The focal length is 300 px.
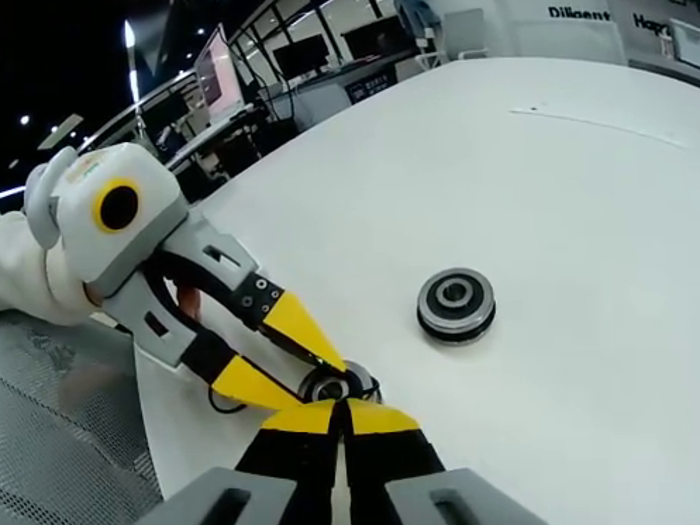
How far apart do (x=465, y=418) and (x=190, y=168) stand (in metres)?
3.834

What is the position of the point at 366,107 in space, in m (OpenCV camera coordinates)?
(0.044, -0.363, 0.634)

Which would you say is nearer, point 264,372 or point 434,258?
point 264,372

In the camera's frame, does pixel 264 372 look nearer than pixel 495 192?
Yes

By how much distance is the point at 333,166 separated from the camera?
0.409 m

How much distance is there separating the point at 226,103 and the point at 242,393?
81.1 cm

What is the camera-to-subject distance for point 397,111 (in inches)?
20.42

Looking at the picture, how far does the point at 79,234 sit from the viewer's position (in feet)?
0.315

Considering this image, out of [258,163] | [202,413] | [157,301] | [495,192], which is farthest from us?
[258,163]

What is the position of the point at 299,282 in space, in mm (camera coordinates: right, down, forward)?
(-41, 16, 241)

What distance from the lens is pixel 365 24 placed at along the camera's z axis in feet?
8.378

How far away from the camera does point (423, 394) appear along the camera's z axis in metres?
0.136

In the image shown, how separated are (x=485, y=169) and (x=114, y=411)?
44.0 centimetres

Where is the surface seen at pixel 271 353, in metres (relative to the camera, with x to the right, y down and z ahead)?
(-0.053, 0.063, 0.193)

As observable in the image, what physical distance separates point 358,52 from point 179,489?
3.663 meters

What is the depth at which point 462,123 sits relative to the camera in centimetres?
37.4

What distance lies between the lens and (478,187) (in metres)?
0.246

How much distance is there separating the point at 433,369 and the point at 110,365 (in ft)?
1.050

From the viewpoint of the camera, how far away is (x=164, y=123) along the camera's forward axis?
9.111 ft

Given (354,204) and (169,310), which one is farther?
(354,204)

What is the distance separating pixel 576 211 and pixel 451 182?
0.407 feet

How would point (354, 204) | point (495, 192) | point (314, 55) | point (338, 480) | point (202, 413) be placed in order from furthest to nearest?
point (314, 55) > point (354, 204) > point (495, 192) > point (202, 413) > point (338, 480)

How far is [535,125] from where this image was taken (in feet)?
0.979
